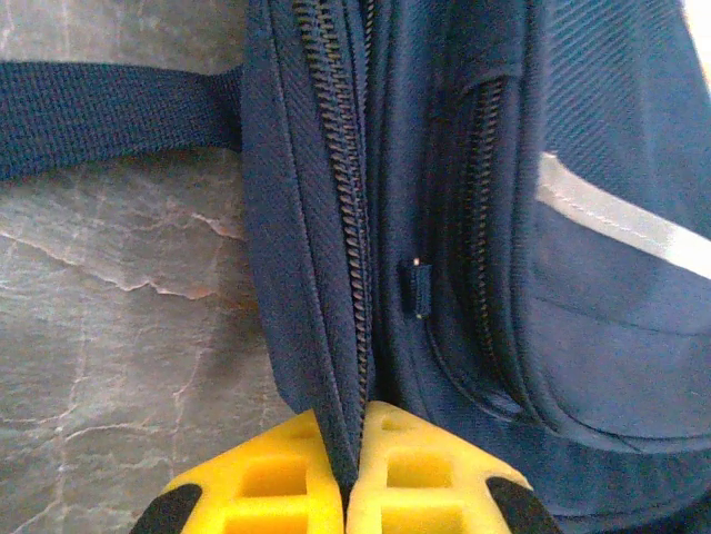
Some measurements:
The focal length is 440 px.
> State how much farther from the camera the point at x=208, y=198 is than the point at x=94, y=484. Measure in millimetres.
27
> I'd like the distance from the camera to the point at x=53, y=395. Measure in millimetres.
90
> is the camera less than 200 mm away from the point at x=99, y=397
Yes
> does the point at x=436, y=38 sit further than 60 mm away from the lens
Yes
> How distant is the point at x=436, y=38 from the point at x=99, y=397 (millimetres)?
112
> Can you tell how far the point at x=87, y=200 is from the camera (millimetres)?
100
